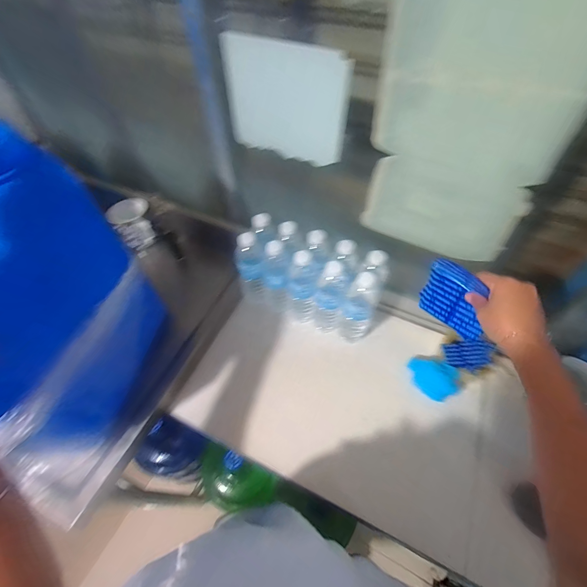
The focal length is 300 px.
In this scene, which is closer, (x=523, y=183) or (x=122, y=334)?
(x=523, y=183)

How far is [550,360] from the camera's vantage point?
0.321 metres

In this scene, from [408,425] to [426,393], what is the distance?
0.076m

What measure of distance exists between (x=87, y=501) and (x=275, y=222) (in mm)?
606

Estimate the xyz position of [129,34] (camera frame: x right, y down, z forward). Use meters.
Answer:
(-0.453, -0.714, 0.830)

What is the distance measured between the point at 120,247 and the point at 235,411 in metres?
0.391

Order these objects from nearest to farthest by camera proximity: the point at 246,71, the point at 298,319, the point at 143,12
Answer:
the point at 246,71, the point at 298,319, the point at 143,12

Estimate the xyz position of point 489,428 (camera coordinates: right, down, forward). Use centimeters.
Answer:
(38.6, 26.6, 59.2)

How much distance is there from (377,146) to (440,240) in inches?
7.81

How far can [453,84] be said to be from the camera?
377mm

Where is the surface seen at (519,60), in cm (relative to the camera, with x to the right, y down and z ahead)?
(25.7, -26.4, 34.2)

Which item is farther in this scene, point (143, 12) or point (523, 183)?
point (143, 12)

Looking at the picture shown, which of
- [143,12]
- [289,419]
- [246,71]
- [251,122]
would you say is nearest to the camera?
[246,71]

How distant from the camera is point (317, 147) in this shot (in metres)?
0.529

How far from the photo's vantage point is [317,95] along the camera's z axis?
0.471 meters

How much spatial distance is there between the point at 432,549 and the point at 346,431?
8.76 inches

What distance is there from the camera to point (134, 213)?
0.815 meters

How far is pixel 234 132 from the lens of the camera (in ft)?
1.879

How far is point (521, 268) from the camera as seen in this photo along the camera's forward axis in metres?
0.853

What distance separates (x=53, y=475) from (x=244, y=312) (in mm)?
451

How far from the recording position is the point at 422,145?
17.30 inches

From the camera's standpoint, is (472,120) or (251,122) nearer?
(472,120)

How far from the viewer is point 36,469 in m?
0.490
